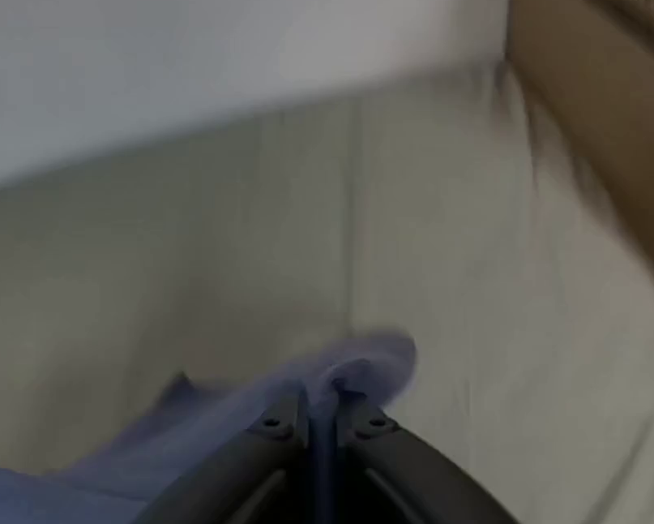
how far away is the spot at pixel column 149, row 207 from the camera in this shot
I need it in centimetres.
56.6 centimetres
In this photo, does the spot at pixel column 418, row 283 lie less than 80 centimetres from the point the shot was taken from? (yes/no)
yes
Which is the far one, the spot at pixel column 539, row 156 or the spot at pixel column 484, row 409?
the spot at pixel column 539, row 156
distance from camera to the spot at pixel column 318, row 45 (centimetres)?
64.7 centimetres
